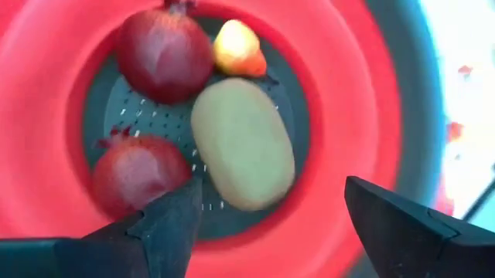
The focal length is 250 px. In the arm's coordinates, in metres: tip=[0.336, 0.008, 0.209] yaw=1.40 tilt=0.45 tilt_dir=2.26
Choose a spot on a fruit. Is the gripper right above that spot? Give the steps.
Fruit: pixel (240, 132)
Spot straight below the gripper: (261, 180)
Error right in the picture: about -0.010 m
Error up in the picture: about 0.024 m
Picture right, in the arm's axes = (cos(yaw), sin(yaw)) = (cos(1.40), sin(1.40)) = (0.170, 0.985)
Picture up, in the arm's axes = (-sin(yaw), cos(yaw)) = (-0.985, 0.170)
Move = error right * picture right + error up * picture up = -0.010 * (0.170, 0.985) + 0.024 * (-0.985, 0.170) = (-0.025, -0.006) m
Target = tip + move = (0.336, 0.008) + (-0.025, -0.006) = (0.311, 0.002) m
Length of the move = sqrt((-0.025)^2 + (-0.006)^2) = 0.026 m
Lined up (within 0.02 m)? 0.026 >= 0.02, so no
